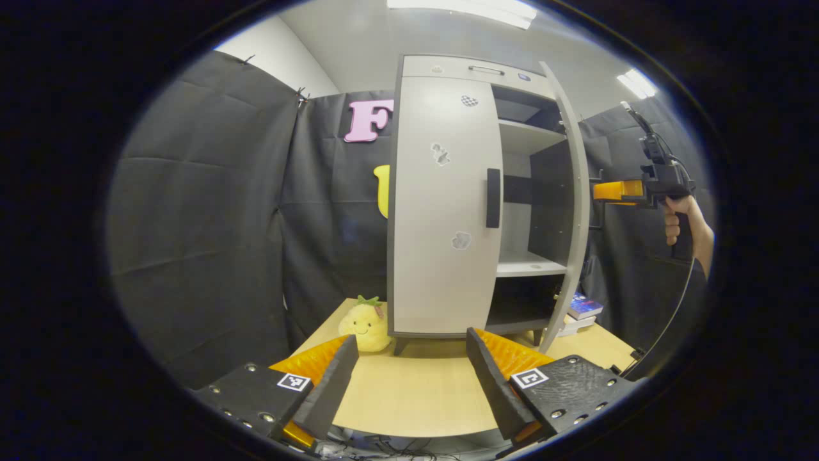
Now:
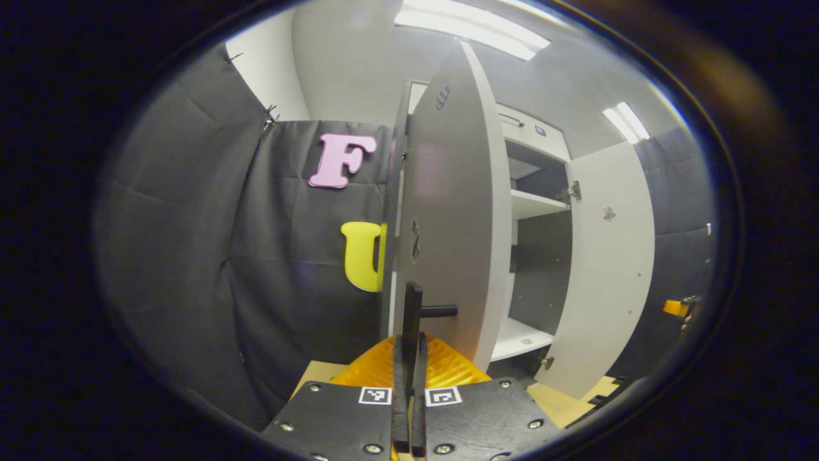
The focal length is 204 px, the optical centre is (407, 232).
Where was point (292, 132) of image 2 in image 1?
[324, 104]
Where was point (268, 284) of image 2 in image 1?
[314, 223]
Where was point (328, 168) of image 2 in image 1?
[359, 127]
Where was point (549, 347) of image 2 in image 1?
[562, 277]
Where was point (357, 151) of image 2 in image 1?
[382, 111]
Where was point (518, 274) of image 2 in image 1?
[533, 206]
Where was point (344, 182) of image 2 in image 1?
[374, 136]
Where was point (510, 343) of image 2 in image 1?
[516, 266]
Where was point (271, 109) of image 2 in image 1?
[301, 91]
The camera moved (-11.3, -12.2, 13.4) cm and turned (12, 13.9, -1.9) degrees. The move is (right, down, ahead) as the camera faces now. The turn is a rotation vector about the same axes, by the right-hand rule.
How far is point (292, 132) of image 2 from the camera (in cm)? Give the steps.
In image 1: (324, 104)
Lens distortion: too large to triangulate
Depth by eye ≈ 79.2 cm
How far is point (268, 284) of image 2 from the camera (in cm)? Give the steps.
In image 1: (314, 223)
Lens distortion: too large to triangulate
Depth by eye ≈ 65.0 cm
